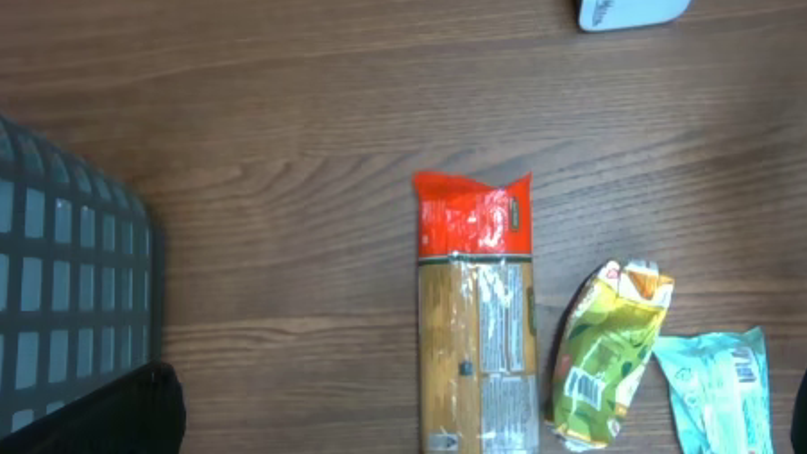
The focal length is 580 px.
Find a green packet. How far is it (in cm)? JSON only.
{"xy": [621, 304], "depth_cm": 40.7}
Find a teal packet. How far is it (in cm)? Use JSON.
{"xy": [713, 361], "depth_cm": 41.6}
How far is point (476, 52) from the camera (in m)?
0.48
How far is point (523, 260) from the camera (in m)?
0.42
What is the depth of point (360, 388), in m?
0.43
